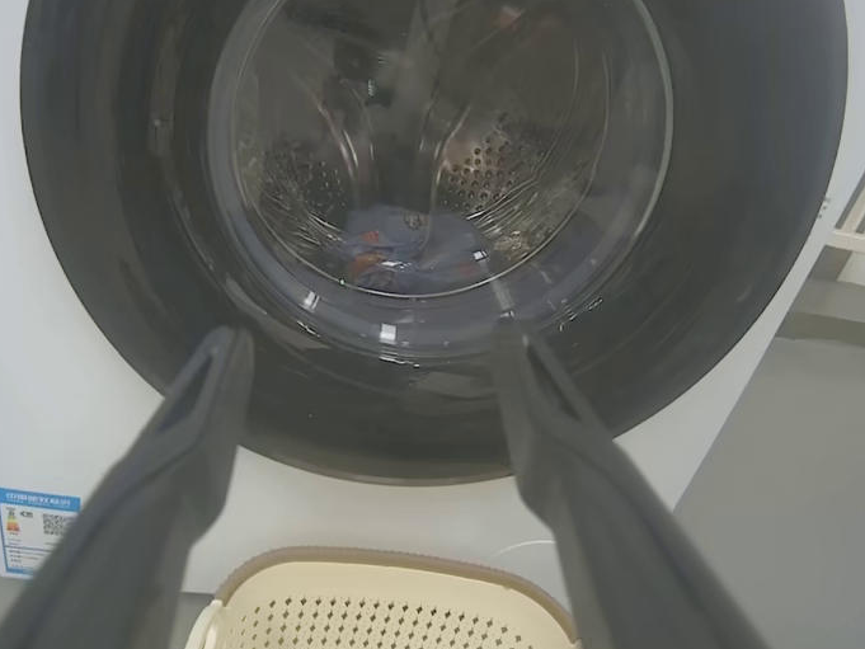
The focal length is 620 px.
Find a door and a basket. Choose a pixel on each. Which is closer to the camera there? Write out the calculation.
Door: pixel (746, 103), depth ≈ 36.9 cm
Basket: pixel (389, 622), depth ≈ 53.5 cm
Compare the depths: 36.9 < 53.5
Answer: door
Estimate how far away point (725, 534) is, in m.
0.82
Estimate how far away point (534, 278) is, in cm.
47.9
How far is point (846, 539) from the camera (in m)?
0.86
